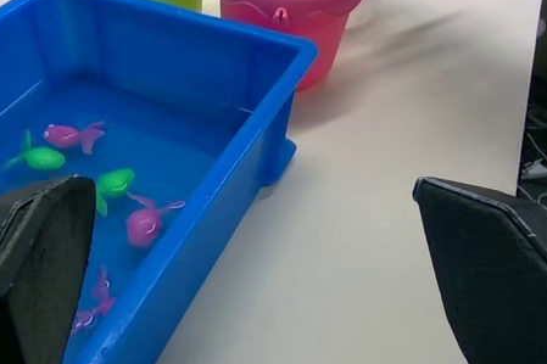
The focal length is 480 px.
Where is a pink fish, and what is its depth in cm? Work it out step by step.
Pixel: (62, 136)
Opposite edges: (47, 140), (99, 137)
Apparent size = sqrt((99 - 47)^2 + (140 - 137)^2) = 52 px
Physical size: about 3.4 cm
Distance = focal length * physical size / apparent size = 480 * 3.4 / 52 = 31.4 cm
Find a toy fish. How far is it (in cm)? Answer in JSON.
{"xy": [144, 224], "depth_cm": 26.9}
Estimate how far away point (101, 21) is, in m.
0.322
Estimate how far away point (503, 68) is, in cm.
41.2
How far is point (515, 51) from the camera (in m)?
0.428
